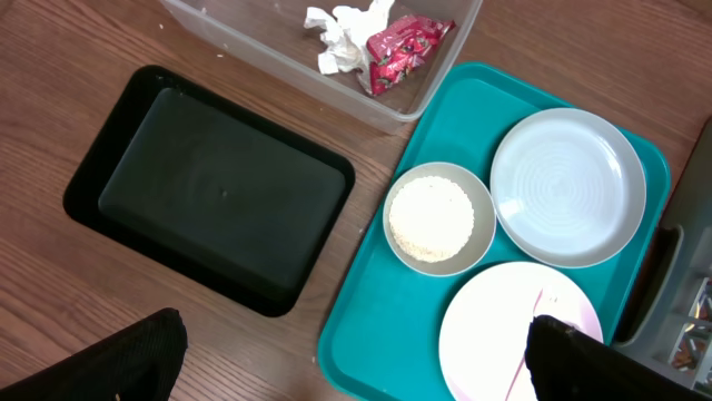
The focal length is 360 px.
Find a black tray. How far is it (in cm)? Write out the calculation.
Pixel: (204, 185)
Opposite edges: (99, 133), (322, 245)
Size in the image = sqrt((322 - 99)^2 + (245 - 133)^2) = 250 px
True size: about 27.2 cm
Depth = focal length * true size / size in the image = 360 * 27.2 / 250 = 39.2 cm
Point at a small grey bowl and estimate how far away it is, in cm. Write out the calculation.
Pixel: (448, 267)
Opposite edges: (421, 165), (457, 273)
Size in the image = sqrt((457 - 421)^2 + (273 - 165)^2) = 114 px
True size: about 12.4 cm
Depth = focal length * true size / size in the image = 360 * 12.4 / 114 = 39.2 cm
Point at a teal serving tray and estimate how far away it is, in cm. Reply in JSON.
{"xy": [379, 362], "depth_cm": 40.9}
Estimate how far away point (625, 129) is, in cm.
43.6
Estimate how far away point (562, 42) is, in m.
0.456
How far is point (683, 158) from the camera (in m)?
0.447
